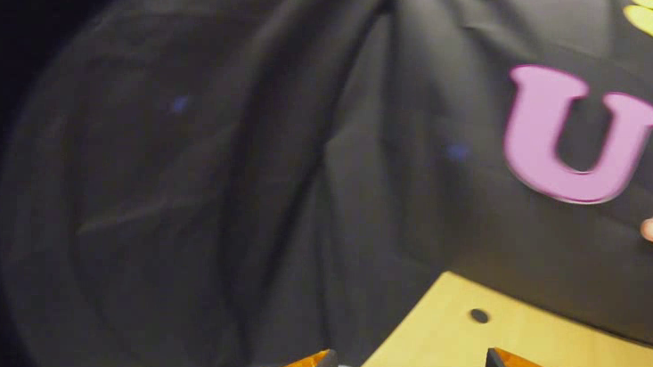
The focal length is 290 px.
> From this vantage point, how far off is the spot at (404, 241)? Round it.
74 centimeters
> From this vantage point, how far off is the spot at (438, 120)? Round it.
62 centimeters
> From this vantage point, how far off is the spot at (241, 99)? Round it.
56 centimeters
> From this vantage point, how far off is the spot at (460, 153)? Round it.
59 centimeters
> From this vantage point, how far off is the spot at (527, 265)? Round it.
51 centimeters
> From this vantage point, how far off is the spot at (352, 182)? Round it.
78 centimeters
